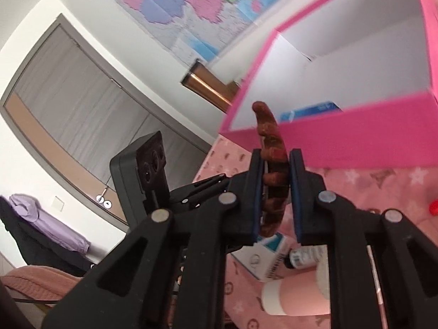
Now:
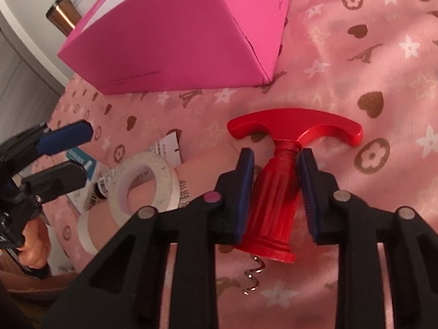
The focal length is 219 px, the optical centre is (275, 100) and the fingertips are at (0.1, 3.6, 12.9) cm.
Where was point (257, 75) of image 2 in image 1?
out of view
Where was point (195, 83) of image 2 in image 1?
[384, 162]
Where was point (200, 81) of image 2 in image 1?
[390, 160]
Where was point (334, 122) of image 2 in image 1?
out of view
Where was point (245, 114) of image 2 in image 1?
out of view
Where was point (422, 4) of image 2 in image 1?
out of view
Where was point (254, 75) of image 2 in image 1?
out of view
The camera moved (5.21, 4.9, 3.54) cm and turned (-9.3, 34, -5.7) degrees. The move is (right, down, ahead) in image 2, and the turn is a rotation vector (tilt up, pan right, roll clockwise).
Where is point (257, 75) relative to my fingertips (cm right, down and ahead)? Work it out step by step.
Match in image 1: out of view, so can't triangulate
Estimated depth ≈ 16.0 cm
Right of the camera = (x - centre x) × depth / focal length = (257 - 275) × 16.0 / 219 = -1.3 cm
Down from the camera = (y - centre y) × depth / focal length = (75 - 100) × 16.0 / 219 = -1.8 cm
From the fingertips = (right, down, depth) - fingertips = (-1.3, -1.8, 16.0) - (0.1, 3.6, 12.9) = (-1.4, -5.4, 3.1) cm
If I closed now, would that point be between the fingertips? no
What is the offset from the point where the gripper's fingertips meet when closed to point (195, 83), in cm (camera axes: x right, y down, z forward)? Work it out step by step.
Match in image 1: (384, 162)
Lens distortion: too large to triangulate
Estimated depth ≈ 18.4 cm
Right of the camera ≈ -7.0 cm
Down from the camera ≈ -1.4 cm
From the fingertips = (right, down, depth) - fingertips = (-7.0, -1.4, 18.4) - (0.1, 3.6, 12.9) = (-7.1, -5.0, 5.5) cm
If I closed now, would that point be between the fingertips? no
